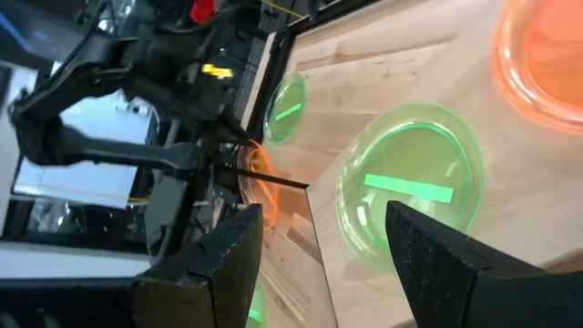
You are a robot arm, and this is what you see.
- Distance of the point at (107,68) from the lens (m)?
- About 0.412 metres.
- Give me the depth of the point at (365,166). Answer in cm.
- It's about 33.1 centimetres away.
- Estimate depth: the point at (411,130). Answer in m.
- I'd say 0.293 metres.
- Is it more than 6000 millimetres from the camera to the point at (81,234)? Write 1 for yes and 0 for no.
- 0
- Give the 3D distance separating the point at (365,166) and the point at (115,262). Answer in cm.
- They're about 347.7 centimetres apart.
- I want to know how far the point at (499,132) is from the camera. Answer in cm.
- Maybe 22.3 centimetres.
